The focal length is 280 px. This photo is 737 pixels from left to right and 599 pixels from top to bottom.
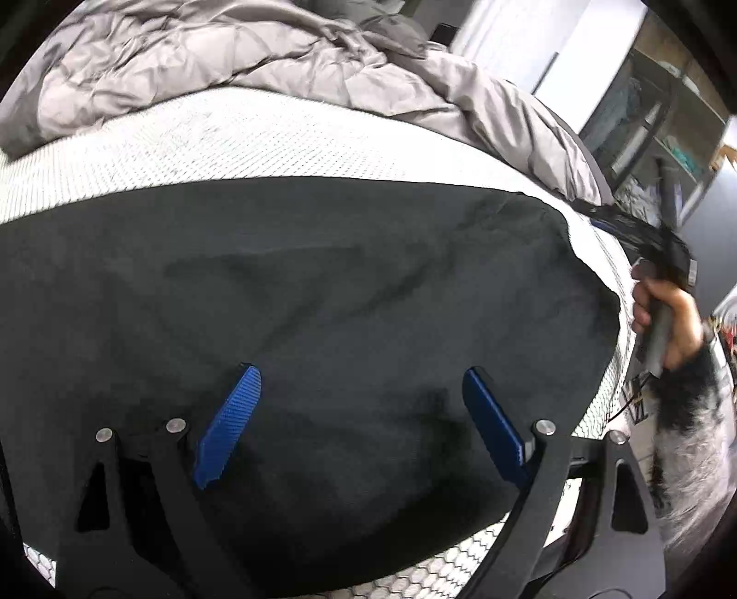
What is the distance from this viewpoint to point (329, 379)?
0.456 ft

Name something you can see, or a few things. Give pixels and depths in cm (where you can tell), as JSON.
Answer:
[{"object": "white honeycomb-patterned bed cover", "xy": [230, 143]}, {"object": "black pants", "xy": [322, 322], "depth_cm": 15.7}, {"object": "crumpled grey duvet", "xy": [276, 60], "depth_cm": 40.4}]

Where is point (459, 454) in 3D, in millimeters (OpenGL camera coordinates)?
(49, -79, -123)

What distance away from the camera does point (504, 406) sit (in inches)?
3.29

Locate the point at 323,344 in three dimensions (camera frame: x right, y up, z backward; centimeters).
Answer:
(-2.1, -2.5, -15.0)

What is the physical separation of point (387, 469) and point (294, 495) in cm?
4.4

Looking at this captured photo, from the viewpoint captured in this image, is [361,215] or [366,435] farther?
[361,215]

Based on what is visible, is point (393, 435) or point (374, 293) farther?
point (374, 293)

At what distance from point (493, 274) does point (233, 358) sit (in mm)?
201

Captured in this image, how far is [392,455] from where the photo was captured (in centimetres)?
11.9

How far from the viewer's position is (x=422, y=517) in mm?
99

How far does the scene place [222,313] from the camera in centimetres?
14.5

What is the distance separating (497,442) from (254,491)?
0.10 m

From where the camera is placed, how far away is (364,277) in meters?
0.18

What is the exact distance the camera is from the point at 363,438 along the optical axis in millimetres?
122

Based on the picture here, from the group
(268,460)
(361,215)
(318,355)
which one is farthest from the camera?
(361,215)

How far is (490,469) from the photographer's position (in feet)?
0.39

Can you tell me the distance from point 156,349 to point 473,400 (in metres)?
0.15
